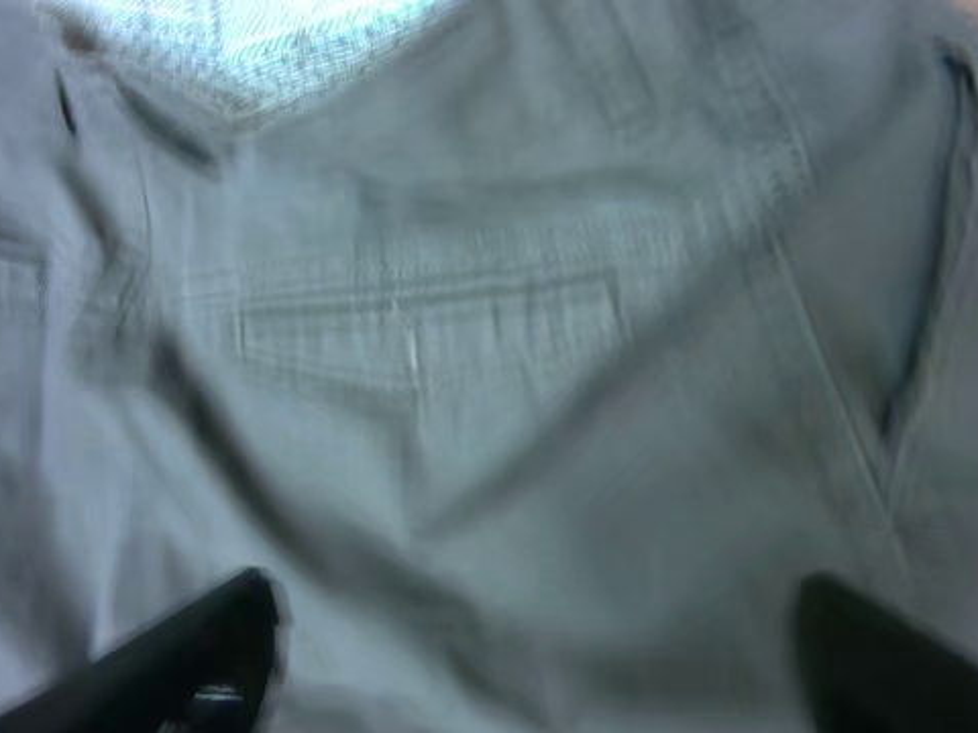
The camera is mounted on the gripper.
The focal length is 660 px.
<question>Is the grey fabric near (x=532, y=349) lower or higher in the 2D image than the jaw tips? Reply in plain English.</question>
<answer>In the 2D image, the grey fabric near (x=532, y=349) appears higher than the jaw tips.</answer>
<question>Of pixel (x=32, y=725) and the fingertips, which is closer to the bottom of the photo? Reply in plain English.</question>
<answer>Pixel (x=32, y=725) is closer to the bottom edge than the fingertips.</answer>
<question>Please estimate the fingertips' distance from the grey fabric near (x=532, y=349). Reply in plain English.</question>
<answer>Measured at the fingertips, my distance to the grey fabric near (x=532, y=349) is 12.0 cm.</answer>
